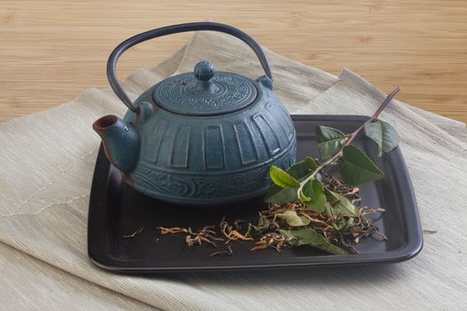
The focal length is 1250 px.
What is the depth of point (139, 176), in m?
1.04
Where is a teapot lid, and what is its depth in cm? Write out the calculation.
Location: (205, 91)
Opposite edges: (152, 93), (257, 91)
Size in the image = √((257 - 152)² + (93 - 91)²) = 105 px
Physical size ≈ 8.7 cm
Depth = focal length × physical size / size in the image = 1250 × 8.7 / 105 = 103.6 cm
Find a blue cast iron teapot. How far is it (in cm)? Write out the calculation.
Location: (199, 131)
Opposite edges: (92, 125), (293, 134)
Size in the image = √((293 - 92)² + (134 - 125)²) = 201 px
Physical size ≈ 16.6 cm
Depth = focal length × physical size / size in the image = 1250 × 16.6 / 201 = 103.2 cm
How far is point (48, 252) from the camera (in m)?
1.01
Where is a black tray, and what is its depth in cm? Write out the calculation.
Location: (179, 257)
Opposite edges: (88, 233), (416, 206)
Size in the image = √((416 - 88)² + (233 - 206)²) = 329 px
Physical size ≈ 27.2 cm
Depth = focal length × physical size / size in the image = 1250 × 27.2 / 329 = 103.3 cm
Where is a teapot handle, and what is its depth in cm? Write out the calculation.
Location: (169, 32)
Opposite edges: (107, 66), (249, 35)
Size in the image = √((249 - 107)² + (66 - 35)²) = 145 px
Physical size ≈ 12.4 cm
Depth = focal length × physical size / size in the image = 1250 × 12.4 / 145 = 106.9 cm
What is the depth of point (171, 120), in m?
1.02
